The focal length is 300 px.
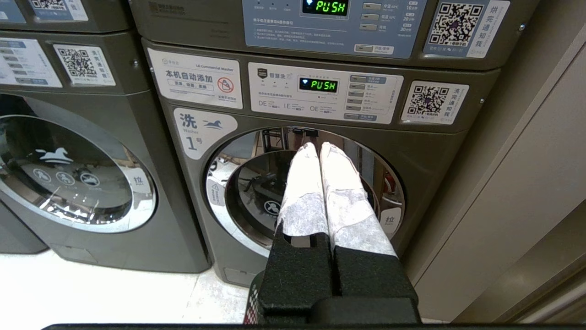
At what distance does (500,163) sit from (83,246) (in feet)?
4.55

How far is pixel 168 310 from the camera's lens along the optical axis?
1151 mm

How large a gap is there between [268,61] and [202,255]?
2.961 feet

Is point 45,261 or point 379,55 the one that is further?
point 45,261

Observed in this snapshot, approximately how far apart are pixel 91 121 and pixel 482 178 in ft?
3.01

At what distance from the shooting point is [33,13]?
55.2cm

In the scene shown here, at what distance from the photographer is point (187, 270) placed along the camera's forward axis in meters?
1.23

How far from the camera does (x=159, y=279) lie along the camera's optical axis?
1239 millimetres

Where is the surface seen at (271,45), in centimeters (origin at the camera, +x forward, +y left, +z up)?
(50.9, 3.7, 20.4)

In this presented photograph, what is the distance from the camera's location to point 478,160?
0.66 meters

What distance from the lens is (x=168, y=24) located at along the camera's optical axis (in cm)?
51.9

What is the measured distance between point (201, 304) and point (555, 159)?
1193 mm

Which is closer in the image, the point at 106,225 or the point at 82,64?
the point at 82,64

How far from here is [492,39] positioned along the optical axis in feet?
1.54

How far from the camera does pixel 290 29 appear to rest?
1.593 ft

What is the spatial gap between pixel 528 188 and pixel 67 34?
1.00 metres

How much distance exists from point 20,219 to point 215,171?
0.96 m

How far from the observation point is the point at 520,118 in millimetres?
549

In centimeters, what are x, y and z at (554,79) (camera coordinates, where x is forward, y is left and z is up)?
(49.2, -43.3, 14.2)

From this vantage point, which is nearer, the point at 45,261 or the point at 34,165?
the point at 34,165

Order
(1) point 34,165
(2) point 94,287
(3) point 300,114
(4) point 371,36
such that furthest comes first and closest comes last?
1. (2) point 94,287
2. (1) point 34,165
3. (3) point 300,114
4. (4) point 371,36

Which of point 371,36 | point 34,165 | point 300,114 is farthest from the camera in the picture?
point 34,165

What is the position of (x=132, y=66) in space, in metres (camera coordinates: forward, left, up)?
(0.638, 0.344, 0.211)
